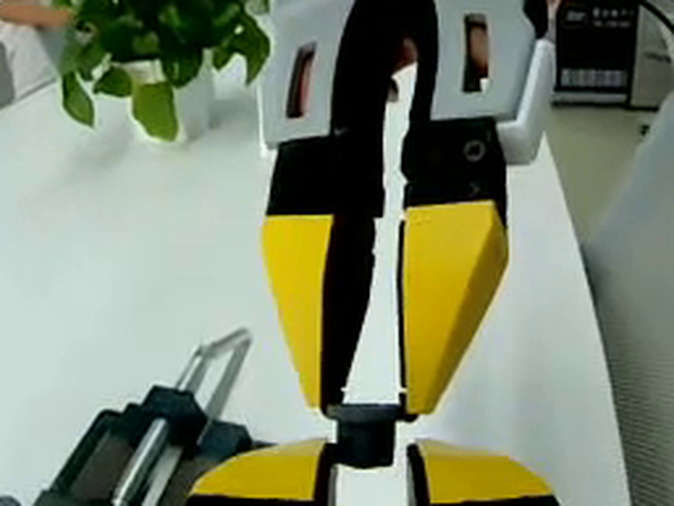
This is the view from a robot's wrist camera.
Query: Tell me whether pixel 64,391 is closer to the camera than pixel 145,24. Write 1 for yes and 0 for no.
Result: 1
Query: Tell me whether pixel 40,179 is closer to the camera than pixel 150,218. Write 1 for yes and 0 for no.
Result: 0
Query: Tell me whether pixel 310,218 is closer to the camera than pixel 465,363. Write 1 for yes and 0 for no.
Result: 1
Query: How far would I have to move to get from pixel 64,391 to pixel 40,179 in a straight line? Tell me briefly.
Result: About 48.0 centimetres.
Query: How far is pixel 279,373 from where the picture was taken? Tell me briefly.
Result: Depth: 36.9 centimetres.
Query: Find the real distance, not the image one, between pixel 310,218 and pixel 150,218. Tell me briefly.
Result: Around 49.2 centimetres, point to point.
